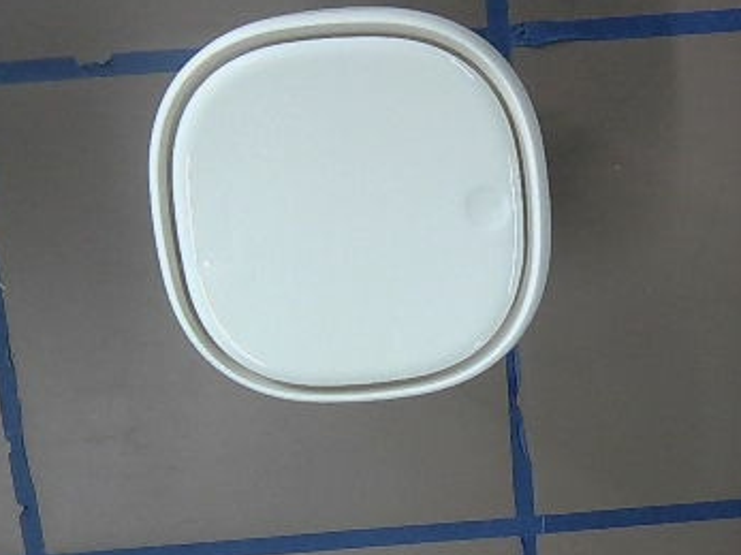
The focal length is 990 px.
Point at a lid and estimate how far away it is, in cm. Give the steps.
Location: (353, 208)
Edge pixels: (154, 222), (545, 186)
Apparent size = √((545 − 154)² + (222 − 186)²) = 393 px
True size ≈ 13.0 cm
Distance = focal length × true size ÷ apparent size = 990 × 13.0 ÷ 393 = 32.7 cm
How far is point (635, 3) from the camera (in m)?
0.450
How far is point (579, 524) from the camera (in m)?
0.503
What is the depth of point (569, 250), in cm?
47.3
